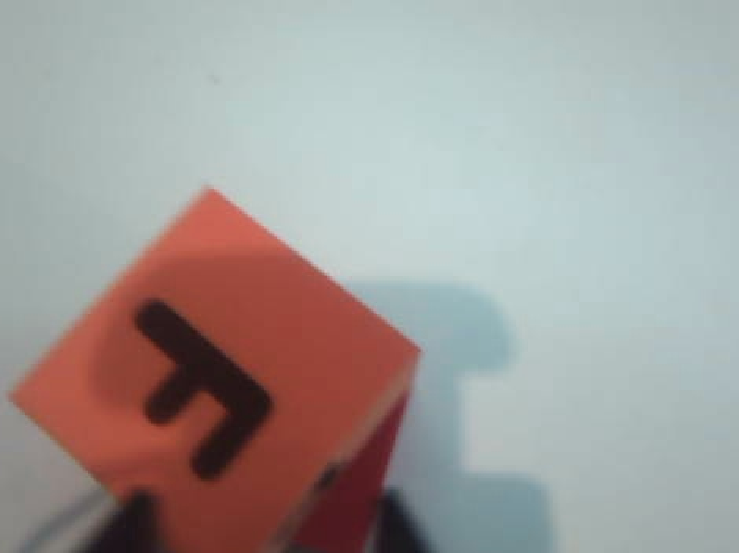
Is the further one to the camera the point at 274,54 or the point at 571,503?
the point at 274,54

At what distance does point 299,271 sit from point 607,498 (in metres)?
0.132

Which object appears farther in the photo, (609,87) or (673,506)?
(609,87)

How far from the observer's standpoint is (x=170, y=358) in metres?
0.121

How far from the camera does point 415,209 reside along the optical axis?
0.234m

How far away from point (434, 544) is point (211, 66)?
174mm

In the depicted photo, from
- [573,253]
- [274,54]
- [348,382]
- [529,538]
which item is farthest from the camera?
[274,54]

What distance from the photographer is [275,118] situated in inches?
9.63

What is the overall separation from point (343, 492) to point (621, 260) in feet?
0.391

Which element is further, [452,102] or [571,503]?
[452,102]

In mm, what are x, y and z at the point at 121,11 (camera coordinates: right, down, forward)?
(-92, -99, 259)

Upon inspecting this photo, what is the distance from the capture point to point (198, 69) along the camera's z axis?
0.823ft

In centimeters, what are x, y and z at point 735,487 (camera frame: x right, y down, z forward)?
(10.2, 5.9, 20.9)

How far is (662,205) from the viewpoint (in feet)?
0.762

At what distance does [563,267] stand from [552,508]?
0.233 feet

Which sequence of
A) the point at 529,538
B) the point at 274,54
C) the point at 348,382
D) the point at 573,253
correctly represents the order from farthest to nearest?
1. the point at 274,54
2. the point at 573,253
3. the point at 529,538
4. the point at 348,382

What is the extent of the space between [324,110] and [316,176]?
2.5 centimetres

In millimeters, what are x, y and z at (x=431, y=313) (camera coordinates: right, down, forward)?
(19, 11, 225)

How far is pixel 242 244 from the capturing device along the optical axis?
0.126 meters

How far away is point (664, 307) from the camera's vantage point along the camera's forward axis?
0.733 ft

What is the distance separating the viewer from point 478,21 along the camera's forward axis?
0.830 ft

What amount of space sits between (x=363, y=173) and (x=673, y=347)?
0.358 feet

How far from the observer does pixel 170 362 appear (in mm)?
121
